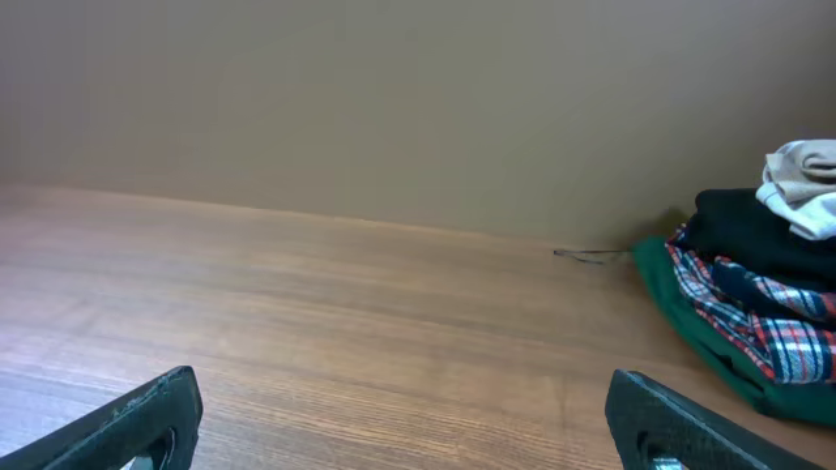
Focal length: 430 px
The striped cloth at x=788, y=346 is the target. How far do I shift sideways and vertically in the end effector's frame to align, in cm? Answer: right by 27.9, down by 13.6
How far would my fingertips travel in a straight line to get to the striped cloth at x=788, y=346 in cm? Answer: 35.9
